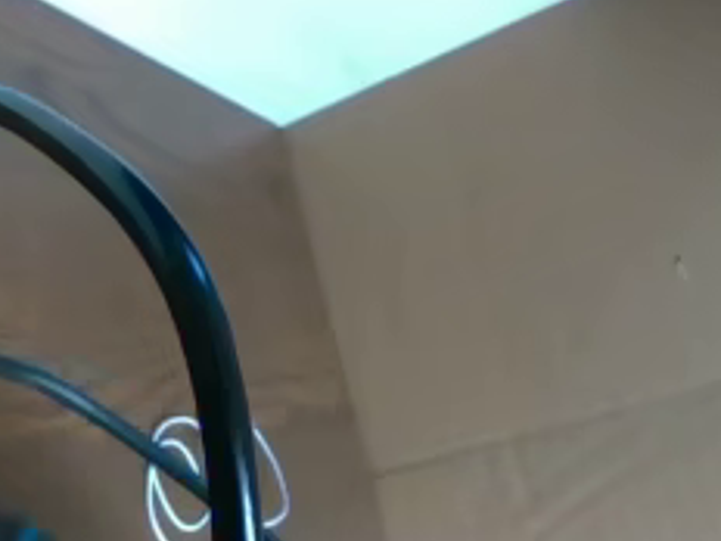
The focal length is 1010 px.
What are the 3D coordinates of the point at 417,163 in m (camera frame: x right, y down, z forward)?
(0.058, -0.116, 1.117)

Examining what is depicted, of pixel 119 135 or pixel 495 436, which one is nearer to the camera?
pixel 119 135

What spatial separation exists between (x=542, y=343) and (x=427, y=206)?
0.191 m

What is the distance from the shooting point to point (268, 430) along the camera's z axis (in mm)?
901

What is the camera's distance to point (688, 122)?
101.7cm

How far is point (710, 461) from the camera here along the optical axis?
975 mm

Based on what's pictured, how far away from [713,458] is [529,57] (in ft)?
1.437

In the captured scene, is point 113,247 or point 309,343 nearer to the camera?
point 113,247

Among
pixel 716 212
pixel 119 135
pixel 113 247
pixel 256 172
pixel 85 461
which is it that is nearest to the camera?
pixel 85 461

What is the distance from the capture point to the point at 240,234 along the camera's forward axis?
991 millimetres

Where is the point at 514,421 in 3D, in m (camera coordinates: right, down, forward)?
(0.152, 0.153, 1.047)

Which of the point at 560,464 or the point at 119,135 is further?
the point at 560,464

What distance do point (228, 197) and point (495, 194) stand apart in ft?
0.934

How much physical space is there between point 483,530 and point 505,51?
1.636 ft

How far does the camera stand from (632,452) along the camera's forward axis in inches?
39.43

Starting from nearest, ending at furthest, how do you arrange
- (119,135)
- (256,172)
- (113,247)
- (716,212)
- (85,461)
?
(85,461) < (113,247) < (119,135) < (716,212) < (256,172)

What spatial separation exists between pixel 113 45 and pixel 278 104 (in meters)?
0.284

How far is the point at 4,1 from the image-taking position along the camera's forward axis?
73.3cm

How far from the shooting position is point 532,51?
108.3cm

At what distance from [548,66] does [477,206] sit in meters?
0.160

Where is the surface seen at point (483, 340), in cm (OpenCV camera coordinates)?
(12.3, 7.3, 106.7)

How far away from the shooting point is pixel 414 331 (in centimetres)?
109.6

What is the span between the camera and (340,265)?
1.138 m
